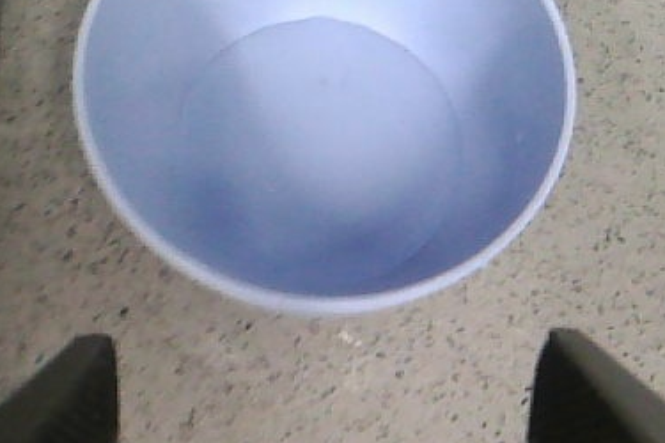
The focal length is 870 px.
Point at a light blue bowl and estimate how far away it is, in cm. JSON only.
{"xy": [323, 69], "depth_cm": 32.9}
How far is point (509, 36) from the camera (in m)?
0.293
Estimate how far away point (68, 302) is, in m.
0.296
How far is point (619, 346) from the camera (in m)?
0.303
